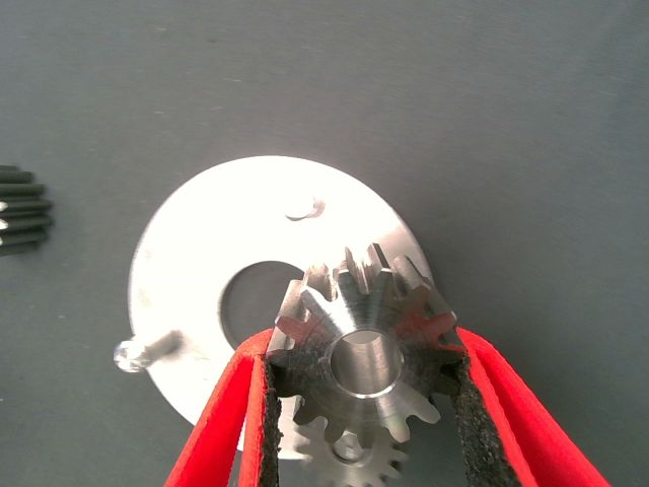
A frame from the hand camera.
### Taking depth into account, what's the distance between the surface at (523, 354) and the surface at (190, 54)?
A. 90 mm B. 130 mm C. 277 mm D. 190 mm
D. 190 mm

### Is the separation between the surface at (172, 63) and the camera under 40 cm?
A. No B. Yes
B. Yes

